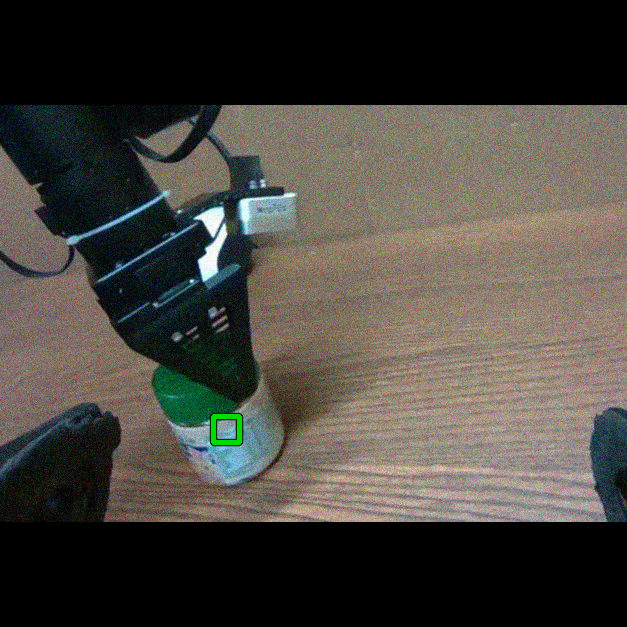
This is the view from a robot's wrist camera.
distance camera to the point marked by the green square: 11.8 inches
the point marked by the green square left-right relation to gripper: left
